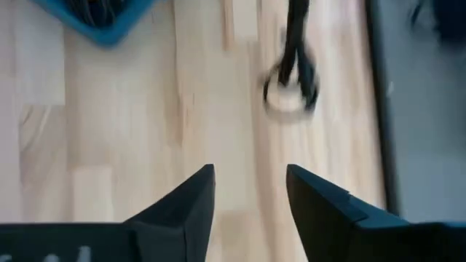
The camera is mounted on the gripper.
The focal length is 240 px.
**What's the lateral misalignment of the blue bin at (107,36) relative to the jaws?
A: 15 centimetres to the right B: 15 centimetres to the left**
B

**After going 29 centimetres forward, am I still short of the blue bin?
A: No B: Yes**
A

